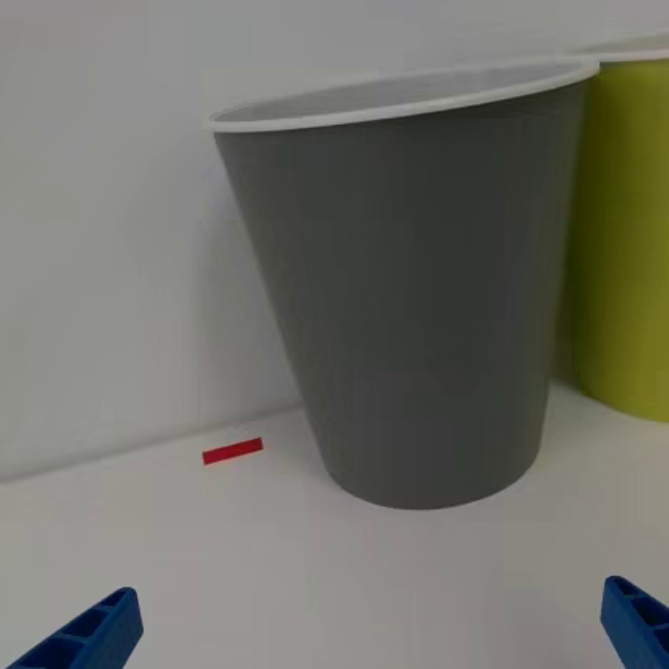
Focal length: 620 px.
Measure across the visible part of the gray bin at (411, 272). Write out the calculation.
Actual size ≈ 28.5 cm
Edges: (400, 78), (465, 501)
Size in the image = sqrt((465 - 400)^2 + (501 - 78)^2) = 428 px
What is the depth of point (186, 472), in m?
0.460
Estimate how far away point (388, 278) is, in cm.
29.8
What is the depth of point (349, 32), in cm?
39.9
